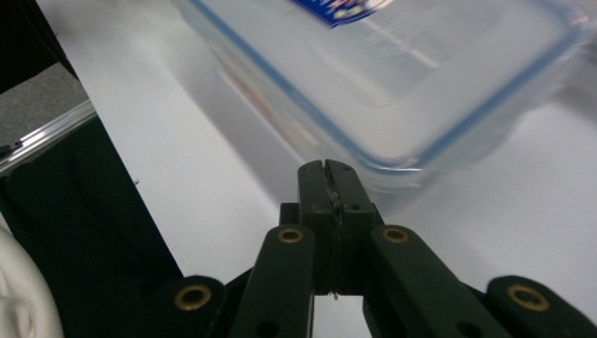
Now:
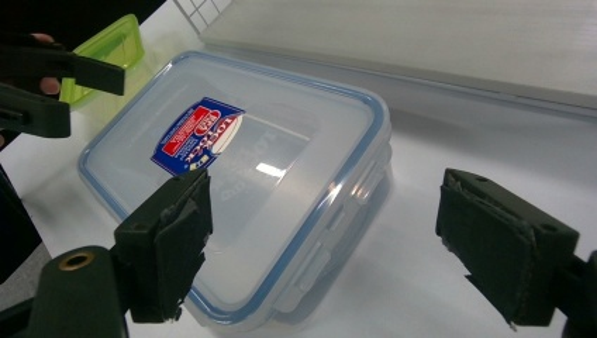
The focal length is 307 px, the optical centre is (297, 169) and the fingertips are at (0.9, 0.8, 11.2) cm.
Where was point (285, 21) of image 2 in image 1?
out of view
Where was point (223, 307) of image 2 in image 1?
[377, 158]
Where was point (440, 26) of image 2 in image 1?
out of view
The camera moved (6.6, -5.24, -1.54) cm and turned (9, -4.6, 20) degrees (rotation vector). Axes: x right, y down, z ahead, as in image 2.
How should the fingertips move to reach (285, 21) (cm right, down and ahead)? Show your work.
Match in image 1: out of view, so can't triangulate
Depth by eye: about 31.7 cm
Right of the camera = (x - centre x) * depth / focal length = (285 - 297) * 31.7 / 307 = -1.2 cm
Down from the camera = (y - centre y) * depth / focal length = (21 - 169) * 31.7 / 307 = -15.3 cm
From the fingertips = (right, down, depth) - fingertips = (-1.2, -15.3, 31.7) - (0.9, 0.8, 11.2) = (-2.1, -16.1, 20.5) cm
Between the fingers? no
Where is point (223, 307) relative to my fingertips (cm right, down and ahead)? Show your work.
Match in image 1: (377, 158)
Lens distortion: small
Corrected for the turn = (377, 158) rotated by (-9, 4.6, -20) degrees = (403, 174)
Disparity in x = 403 - 223 = 180 px
Pixels from centre = 403 - 297 = 106 px
Depth = (focal length * move right - pixels from centre * move ahead) / disparity = (307 * 6.6 - 106 * (-1.54)) / 180 = (2026.2 - (-163.24)) / 180 = 2189.44 / 180 = 12.2 cm
Right of the camera = (x - centre x) * depth / focal length = (223 - 297) * 12.2 / 307 = -2.9 cm
Down from the camera = (y - centre y) * depth / focal length = (307 - 169) * 12.2 / 307 = 5.5 cm
From the fingertips = (right, down, depth) - fingertips = (-2.9, 5.5, 12.2) - (0.9, 0.8, 11.2) = (-3.8, 4.7, 1.0) cm
Between the fingers? no
